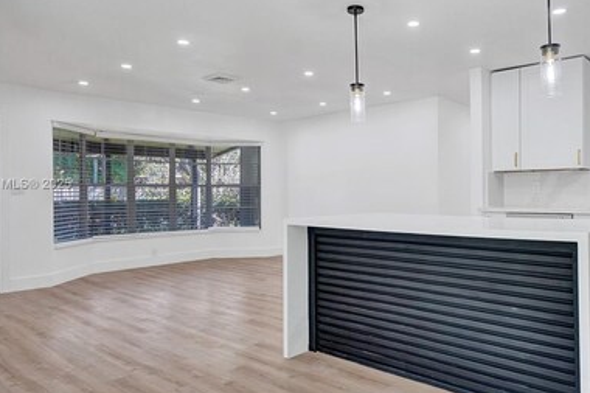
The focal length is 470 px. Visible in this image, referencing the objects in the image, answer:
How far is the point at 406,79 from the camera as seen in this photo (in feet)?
18.1

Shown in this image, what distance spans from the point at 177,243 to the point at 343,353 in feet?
18.4

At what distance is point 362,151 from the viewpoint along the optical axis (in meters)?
7.39

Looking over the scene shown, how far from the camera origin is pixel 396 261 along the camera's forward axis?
286cm

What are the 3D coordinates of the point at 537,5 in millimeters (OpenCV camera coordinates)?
(1756, -1383, 3161)

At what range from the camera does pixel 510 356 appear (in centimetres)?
232

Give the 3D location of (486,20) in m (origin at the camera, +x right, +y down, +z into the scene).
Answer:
(1.51, -1.38, 3.51)

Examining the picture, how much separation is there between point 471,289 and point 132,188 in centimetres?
655

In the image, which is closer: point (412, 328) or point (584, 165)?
point (412, 328)

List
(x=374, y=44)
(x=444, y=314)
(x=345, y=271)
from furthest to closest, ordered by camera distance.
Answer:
(x=374, y=44) → (x=345, y=271) → (x=444, y=314)

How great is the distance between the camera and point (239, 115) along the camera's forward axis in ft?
27.5

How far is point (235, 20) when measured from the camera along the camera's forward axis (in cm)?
382

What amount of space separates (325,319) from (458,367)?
1061 mm

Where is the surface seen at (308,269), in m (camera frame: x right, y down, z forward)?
(0.11, 0.52, 3.43)

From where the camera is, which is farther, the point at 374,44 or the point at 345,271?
the point at 374,44

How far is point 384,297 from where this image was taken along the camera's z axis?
2930mm

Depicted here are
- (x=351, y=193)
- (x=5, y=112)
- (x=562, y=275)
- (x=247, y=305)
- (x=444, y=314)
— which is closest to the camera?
(x=562, y=275)

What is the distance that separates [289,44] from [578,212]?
304 centimetres

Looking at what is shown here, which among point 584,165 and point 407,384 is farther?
point 584,165

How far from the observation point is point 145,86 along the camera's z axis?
6297 millimetres

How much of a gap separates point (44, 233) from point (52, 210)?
31 cm

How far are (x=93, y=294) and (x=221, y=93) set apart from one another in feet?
9.55

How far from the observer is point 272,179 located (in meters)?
8.81
